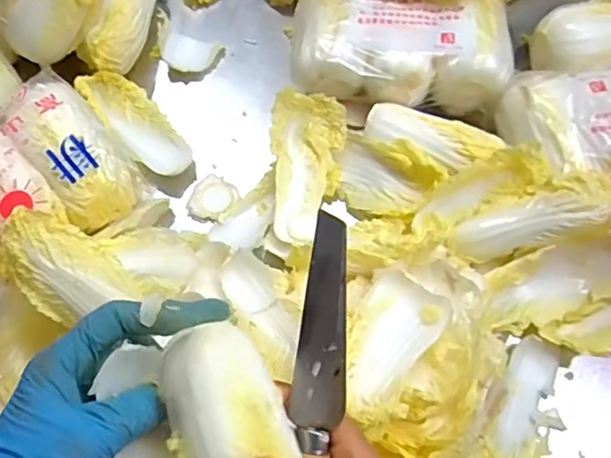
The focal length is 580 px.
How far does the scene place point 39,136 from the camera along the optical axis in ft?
1.453

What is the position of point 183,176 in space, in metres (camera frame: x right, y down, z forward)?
(-0.112, -0.048, 0.521)

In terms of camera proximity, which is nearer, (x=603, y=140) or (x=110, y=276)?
(x=110, y=276)

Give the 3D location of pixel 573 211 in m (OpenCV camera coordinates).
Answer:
(0.194, -0.013, 0.444)

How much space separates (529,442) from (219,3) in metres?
0.496

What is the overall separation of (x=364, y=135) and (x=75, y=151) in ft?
0.784

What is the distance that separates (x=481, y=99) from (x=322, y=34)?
150 millimetres

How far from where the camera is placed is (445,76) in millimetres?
504

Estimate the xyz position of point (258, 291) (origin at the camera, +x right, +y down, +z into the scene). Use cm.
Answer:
(-3.4, 4.5, 41.3)

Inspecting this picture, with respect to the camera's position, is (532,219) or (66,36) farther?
(66,36)

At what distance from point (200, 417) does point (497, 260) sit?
0.990ft

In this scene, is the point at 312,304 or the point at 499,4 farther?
the point at 499,4

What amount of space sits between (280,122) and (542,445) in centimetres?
31.2

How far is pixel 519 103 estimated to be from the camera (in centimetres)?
49.5

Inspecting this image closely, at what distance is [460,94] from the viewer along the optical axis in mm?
518

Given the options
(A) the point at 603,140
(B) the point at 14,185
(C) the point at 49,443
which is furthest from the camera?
(A) the point at 603,140

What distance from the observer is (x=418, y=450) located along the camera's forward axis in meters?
0.387

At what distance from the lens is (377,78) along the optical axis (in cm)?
50.2

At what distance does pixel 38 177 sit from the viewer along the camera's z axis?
43.7 cm

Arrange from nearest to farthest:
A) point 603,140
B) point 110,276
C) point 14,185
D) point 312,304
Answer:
point 312,304 < point 110,276 < point 14,185 < point 603,140

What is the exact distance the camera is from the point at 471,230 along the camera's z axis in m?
0.469

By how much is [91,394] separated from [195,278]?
15.4 cm

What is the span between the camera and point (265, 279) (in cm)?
41.6
